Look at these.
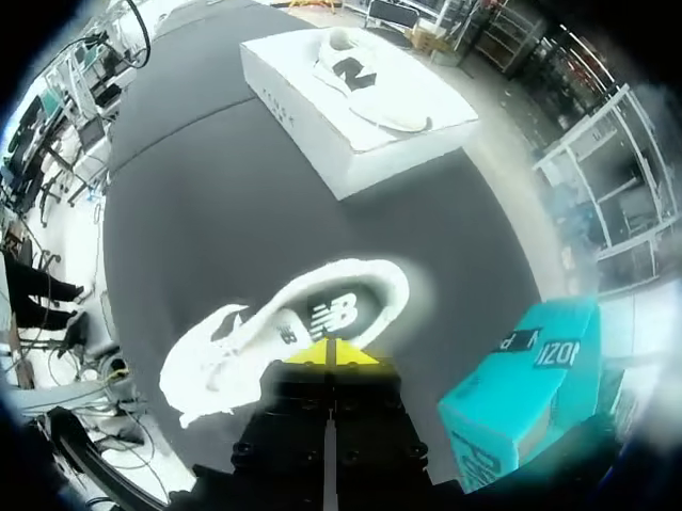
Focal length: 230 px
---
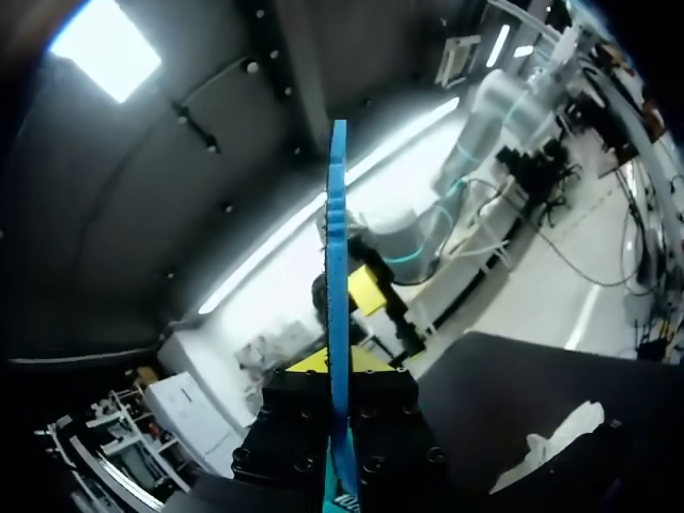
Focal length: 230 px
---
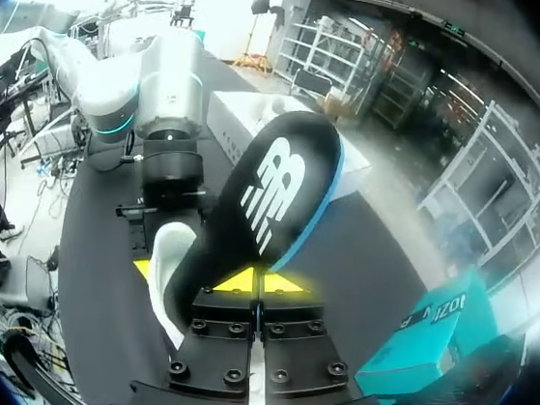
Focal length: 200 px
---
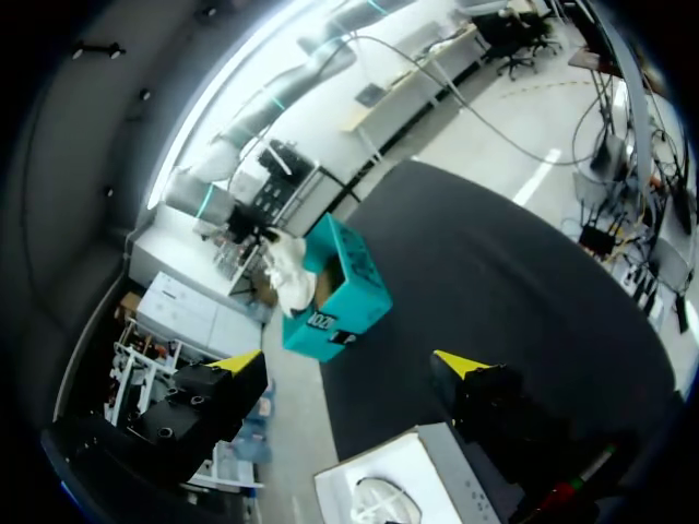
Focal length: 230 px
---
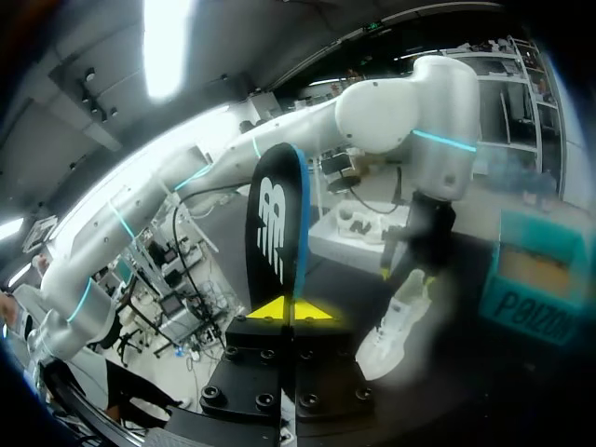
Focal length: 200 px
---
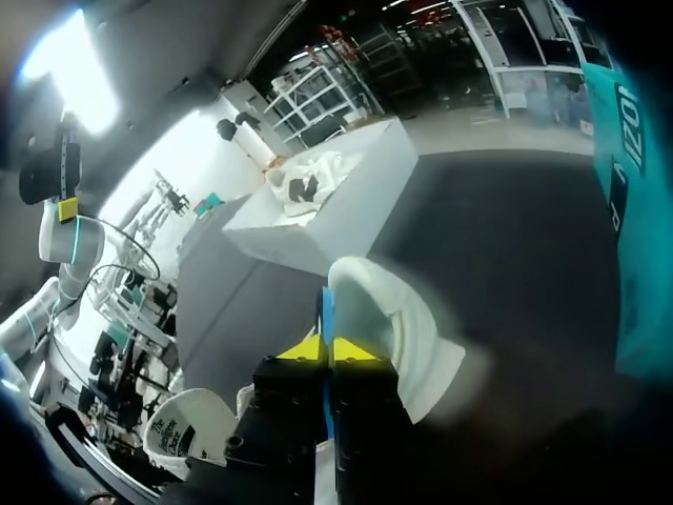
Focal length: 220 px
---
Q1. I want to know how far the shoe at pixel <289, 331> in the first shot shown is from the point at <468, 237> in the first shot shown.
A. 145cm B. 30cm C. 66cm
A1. B

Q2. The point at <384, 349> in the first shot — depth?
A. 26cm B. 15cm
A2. A

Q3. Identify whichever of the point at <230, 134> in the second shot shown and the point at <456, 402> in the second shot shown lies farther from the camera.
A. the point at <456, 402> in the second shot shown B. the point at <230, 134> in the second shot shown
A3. B

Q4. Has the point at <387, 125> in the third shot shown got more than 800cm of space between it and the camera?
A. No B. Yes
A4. A

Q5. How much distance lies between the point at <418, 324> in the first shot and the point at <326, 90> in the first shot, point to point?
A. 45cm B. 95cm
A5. A

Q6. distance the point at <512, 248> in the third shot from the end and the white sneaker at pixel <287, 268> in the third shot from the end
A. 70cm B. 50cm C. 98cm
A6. B

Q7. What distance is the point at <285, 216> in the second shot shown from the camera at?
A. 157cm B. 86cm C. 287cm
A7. C

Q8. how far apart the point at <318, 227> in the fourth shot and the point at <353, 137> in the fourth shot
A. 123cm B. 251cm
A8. B

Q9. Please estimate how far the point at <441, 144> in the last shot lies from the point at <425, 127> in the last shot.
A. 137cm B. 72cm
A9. B

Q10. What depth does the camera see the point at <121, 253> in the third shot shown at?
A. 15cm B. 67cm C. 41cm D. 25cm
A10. D

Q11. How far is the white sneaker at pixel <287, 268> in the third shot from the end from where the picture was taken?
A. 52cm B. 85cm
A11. A

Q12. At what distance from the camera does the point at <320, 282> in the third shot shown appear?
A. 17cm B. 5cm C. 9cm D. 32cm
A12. D

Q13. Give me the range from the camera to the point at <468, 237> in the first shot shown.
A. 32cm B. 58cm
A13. A

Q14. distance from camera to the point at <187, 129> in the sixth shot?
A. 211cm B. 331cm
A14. B

